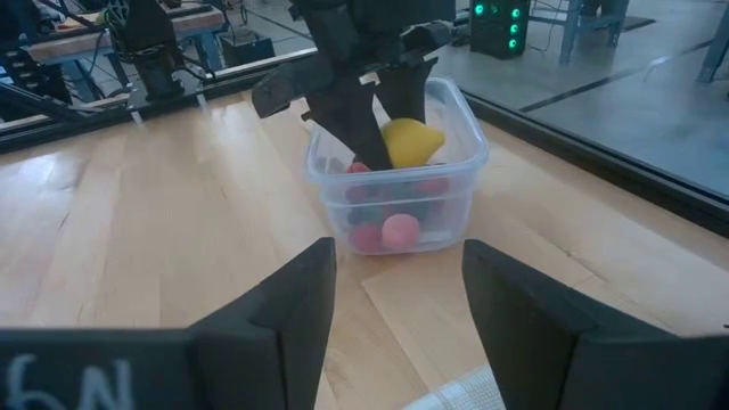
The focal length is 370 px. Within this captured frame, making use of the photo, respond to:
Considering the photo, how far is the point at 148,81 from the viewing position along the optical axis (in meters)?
0.619

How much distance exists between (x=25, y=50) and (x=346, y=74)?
6.755 ft

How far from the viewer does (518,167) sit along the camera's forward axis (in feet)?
1.238

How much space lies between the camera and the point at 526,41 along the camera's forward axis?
11.423ft

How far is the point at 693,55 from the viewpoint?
2934mm

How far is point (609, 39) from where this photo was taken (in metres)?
3.471

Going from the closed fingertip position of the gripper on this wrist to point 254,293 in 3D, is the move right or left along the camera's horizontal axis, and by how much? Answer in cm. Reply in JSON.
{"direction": "left", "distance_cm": 3.2}

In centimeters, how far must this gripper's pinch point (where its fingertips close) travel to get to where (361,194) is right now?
13.9

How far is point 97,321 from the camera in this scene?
270mm

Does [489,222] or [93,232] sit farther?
[93,232]

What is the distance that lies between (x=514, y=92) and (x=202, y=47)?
7.066 feet

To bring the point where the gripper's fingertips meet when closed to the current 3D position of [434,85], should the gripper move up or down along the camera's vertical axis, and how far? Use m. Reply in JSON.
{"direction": "up", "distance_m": 0.132}

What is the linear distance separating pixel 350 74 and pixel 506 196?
185mm

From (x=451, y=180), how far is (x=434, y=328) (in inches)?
3.81

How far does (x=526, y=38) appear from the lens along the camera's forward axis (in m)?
3.342

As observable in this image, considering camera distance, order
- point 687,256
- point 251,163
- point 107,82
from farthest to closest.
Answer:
point 107,82 > point 251,163 > point 687,256

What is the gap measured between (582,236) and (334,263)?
0.262 meters

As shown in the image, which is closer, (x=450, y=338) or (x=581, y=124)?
(x=450, y=338)

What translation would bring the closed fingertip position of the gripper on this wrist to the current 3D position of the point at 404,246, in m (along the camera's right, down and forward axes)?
(0.020, 0.014, 0.172)

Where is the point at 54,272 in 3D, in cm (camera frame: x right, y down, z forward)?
(-27.3, 6.1, 32.3)

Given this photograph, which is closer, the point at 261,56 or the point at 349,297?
the point at 349,297

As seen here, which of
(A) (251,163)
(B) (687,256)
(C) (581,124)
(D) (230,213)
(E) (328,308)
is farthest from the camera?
(C) (581,124)

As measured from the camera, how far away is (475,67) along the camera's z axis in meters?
3.343

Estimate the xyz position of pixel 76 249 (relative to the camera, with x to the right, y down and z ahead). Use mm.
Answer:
(-270, 44, 346)

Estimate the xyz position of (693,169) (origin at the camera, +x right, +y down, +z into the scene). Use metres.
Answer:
(1.604, -0.168, 1.792)

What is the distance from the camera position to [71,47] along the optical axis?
62.41 inches

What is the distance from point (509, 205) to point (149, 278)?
31.3 centimetres
